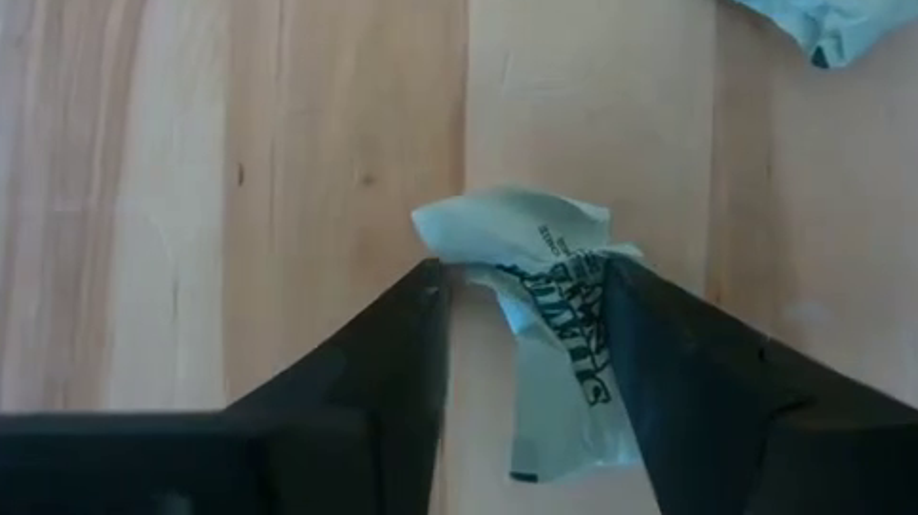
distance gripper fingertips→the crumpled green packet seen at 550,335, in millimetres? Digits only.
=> 9
